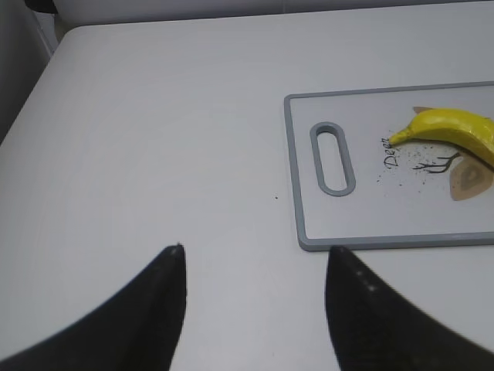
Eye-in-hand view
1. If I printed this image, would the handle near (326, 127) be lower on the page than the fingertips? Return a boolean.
False.
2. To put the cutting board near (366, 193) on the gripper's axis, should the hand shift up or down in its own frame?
To aim directly at the cutting board near (366, 193), the end effector must shift, in its own frame, down.
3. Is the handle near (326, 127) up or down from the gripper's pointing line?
In the tool frame, the vertical direction toward the handle near (326, 127) is down.
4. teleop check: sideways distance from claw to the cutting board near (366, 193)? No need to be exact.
The TCP must translate sideways to align with the cutting board, by 0.12 m right.
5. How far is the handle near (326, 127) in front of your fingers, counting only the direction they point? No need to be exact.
The fingertips would draw even with the handle after a forward move of 0.36 m.
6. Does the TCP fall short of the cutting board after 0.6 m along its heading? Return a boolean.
False
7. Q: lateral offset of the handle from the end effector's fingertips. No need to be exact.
The lateral shift required before the jaws line up with the handle is 0.09 m right.
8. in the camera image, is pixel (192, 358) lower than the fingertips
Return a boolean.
True.
